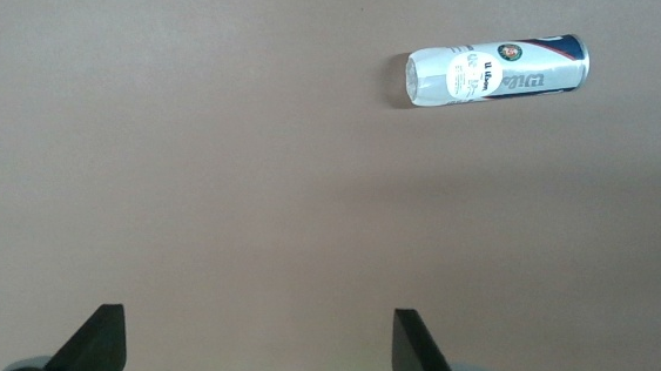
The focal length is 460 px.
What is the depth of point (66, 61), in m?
0.628
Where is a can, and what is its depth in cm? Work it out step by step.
Position in the image: (537, 66)
Opposite edges: (407, 79), (588, 62)
Size in the image = √((588 − 407)² + (79 − 62)²) = 182 px
Real size ≈ 22.3 cm
Distance = focal length × real size ÷ size in the image = 460 × 22.3 ÷ 182 = 56.4 cm
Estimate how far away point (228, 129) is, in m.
0.649
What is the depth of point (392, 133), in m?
0.652
